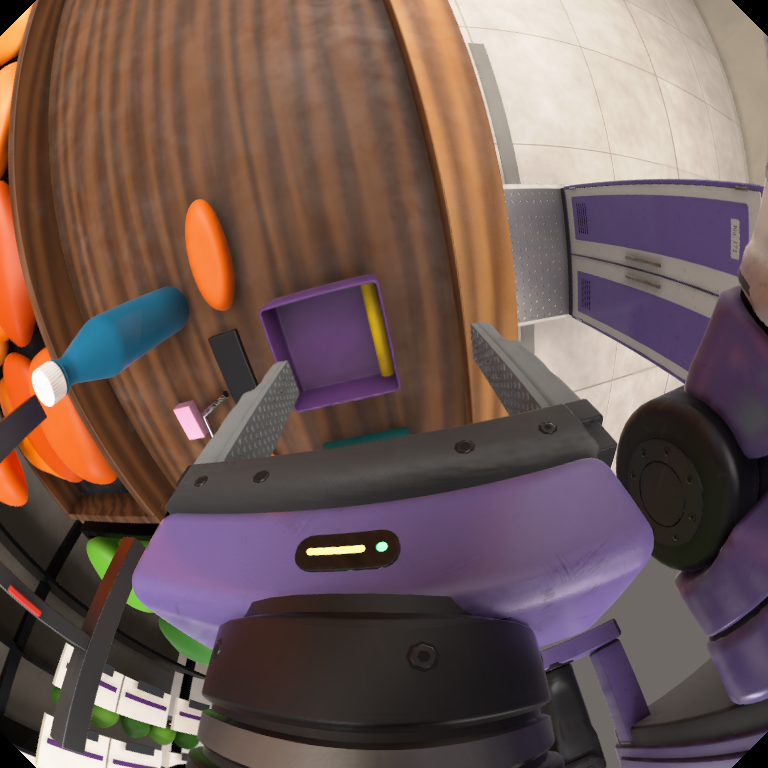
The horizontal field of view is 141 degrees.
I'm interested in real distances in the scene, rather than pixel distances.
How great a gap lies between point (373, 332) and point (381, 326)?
11 millimetres

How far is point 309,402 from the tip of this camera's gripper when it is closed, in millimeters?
181

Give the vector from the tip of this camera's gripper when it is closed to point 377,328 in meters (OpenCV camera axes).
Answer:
(-0.005, -0.044, 0.142)

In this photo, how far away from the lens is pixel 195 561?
49 mm

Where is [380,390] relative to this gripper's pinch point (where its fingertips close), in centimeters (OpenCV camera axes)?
(-0.2, 2.2, 14.8)

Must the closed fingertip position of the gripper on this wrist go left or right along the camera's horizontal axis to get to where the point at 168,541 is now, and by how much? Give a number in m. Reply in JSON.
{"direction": "left", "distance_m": 0.048}

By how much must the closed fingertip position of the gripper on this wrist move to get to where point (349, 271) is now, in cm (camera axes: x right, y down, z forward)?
(-3.5, -10.5, 13.1)

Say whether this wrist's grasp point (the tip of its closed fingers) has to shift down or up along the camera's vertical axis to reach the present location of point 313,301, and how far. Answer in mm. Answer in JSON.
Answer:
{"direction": "up", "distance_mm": 75}

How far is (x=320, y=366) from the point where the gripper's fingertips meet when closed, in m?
0.19

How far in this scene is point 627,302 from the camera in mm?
688

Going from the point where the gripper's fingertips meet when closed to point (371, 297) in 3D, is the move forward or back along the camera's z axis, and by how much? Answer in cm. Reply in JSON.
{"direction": "forward", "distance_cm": 12.7}

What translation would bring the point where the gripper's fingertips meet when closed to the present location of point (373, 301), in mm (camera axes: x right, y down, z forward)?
(-9, -70, 129)

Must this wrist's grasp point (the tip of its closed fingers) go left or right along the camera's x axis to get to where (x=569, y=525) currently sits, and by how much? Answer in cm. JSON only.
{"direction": "right", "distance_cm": 3.3}

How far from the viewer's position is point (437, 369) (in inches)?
14.83

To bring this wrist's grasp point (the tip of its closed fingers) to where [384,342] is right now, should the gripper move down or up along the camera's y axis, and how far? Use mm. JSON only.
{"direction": "up", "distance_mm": 30}

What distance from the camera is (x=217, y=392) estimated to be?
368mm

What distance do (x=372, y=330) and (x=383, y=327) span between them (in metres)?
0.01

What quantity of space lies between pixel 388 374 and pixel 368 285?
0.10 m

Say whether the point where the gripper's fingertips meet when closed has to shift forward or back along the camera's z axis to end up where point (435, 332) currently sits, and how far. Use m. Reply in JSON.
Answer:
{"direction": "forward", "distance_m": 0.170}

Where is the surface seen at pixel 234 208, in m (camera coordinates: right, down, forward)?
(-0.160, -0.188, 0.271)
